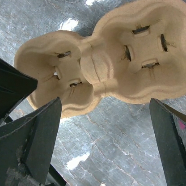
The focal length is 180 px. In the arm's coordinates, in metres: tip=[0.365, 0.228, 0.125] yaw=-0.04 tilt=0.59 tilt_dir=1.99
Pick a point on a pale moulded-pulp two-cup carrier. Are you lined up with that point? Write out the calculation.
Pale moulded-pulp two-cup carrier: at (144, 67)
Going straight down, the gripper lands at: (120, 79)
Error right in the picture ≈ 0.024 m
Error up in the picture ≈ 0.007 m
Picture right, in the arm's axes = (cos(yaw), sin(yaw)) = (cos(-0.04), sin(-0.04)) = (0.999, -0.040)
Picture up, in the arm's axes = (-sin(yaw), cos(yaw)) = (0.040, 0.999)
Move = error right × picture right + error up × picture up = 0.024 × (0.999, -0.040) + 0.007 × (0.040, 0.999) = (0.024, 0.006) m
Goal = tip + move = (0.365, 0.228) + (0.024, 0.006) = (0.389, 0.234) m
Length of the move = √(0.024² + 0.006²) = 0.025 m
Lined up (within 0.02 m)? 0.025 ≥ 0.02, so no
